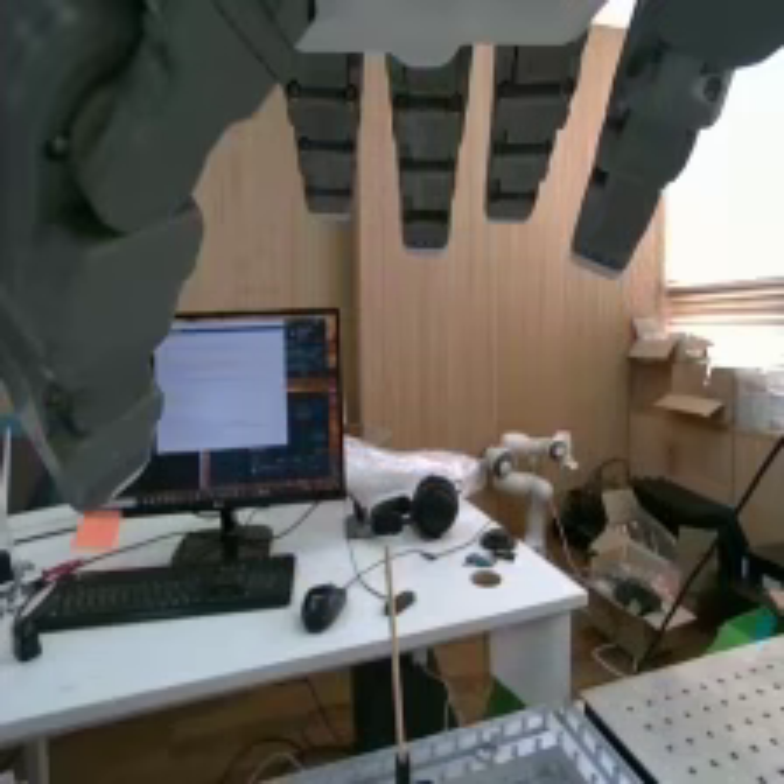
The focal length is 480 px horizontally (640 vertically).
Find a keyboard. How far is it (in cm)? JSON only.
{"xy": [82, 600], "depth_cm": 83.3}
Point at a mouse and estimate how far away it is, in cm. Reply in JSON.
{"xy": [323, 607], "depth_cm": 76.8}
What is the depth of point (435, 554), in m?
1.01
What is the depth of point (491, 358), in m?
2.86
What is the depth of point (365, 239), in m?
2.58
